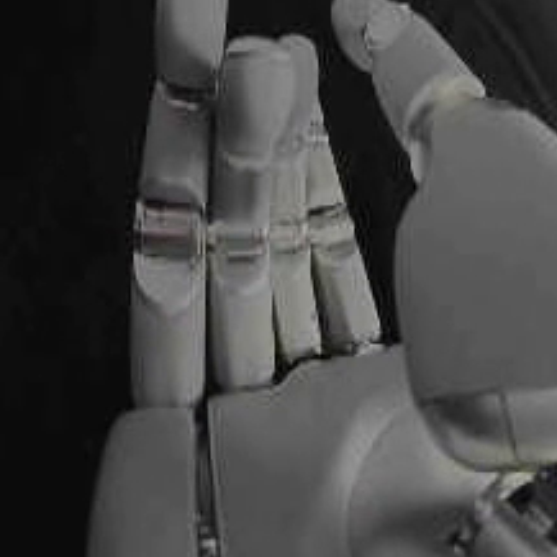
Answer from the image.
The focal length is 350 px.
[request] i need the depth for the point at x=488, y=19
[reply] around 28.7 in
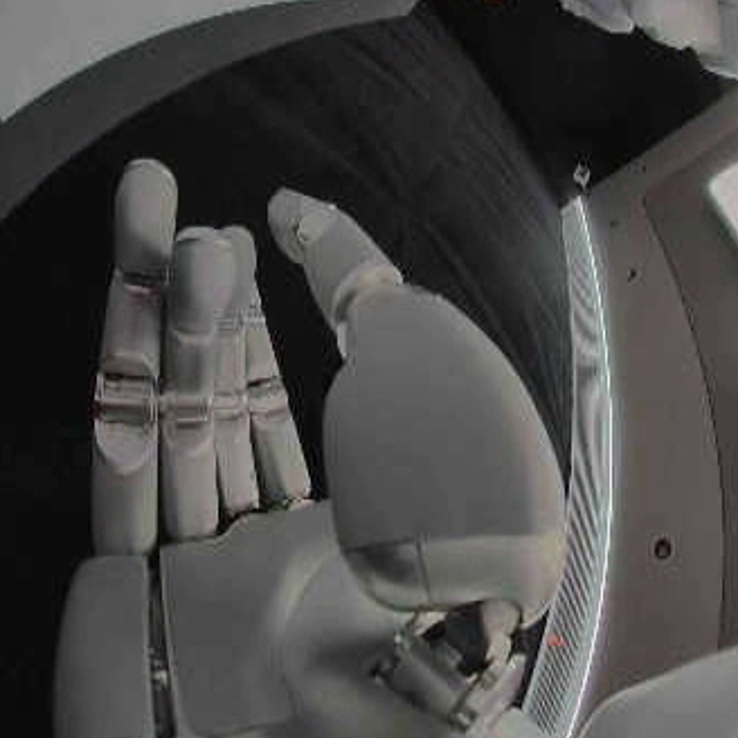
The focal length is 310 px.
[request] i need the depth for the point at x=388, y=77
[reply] around 42.2 in
